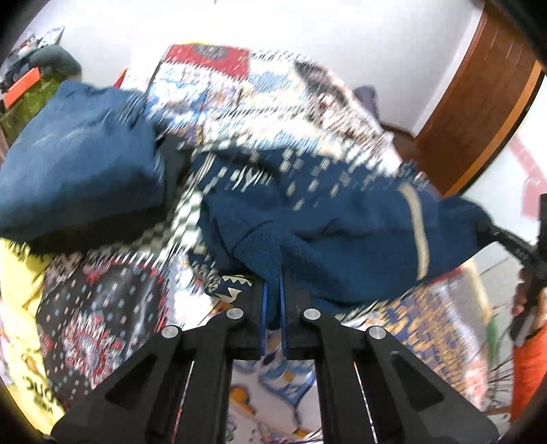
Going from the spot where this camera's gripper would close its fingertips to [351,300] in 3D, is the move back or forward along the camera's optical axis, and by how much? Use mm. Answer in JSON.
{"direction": "forward", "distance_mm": 27}

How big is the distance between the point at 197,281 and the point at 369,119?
0.628 m

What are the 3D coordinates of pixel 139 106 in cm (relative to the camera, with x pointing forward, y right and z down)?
(18.9, -16.4, -13.9)

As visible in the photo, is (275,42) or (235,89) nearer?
(235,89)

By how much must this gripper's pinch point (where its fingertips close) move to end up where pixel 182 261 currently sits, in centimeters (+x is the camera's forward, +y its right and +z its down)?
(6.3, -9.2, 0.7)

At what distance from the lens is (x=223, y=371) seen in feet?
0.157

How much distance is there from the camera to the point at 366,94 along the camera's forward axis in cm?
118.1

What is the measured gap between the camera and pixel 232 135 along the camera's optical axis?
12.19 inches

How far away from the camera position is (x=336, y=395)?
0.039m

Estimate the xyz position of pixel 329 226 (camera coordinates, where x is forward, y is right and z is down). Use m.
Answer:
(0.165, 0.045, 0.006)

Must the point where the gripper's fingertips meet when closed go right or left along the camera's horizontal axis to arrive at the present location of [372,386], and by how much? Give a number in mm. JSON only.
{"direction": "right", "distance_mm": 32}

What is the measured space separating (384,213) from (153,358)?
195mm

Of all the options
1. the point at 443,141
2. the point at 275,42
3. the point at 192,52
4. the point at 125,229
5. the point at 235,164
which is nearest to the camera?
the point at 125,229

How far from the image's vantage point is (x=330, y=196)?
23.1 cm

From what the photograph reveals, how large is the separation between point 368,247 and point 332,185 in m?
0.105

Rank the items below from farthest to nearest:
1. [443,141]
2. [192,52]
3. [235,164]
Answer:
[443,141]
[192,52]
[235,164]

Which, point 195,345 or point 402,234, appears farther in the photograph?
point 402,234

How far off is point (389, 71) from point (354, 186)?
5.350 feet

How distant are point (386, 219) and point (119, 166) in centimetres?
23.1

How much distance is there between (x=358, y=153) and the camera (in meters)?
0.371

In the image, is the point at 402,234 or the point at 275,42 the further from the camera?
the point at 275,42

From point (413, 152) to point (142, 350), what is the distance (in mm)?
2201

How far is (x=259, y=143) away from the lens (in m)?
0.298

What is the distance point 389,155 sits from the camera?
0.504 m

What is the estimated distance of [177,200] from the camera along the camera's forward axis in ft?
0.829

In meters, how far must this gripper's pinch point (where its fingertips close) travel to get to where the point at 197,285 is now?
0.092

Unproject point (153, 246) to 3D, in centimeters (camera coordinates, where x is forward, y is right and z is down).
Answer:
(22.5, -14.7, 3.3)
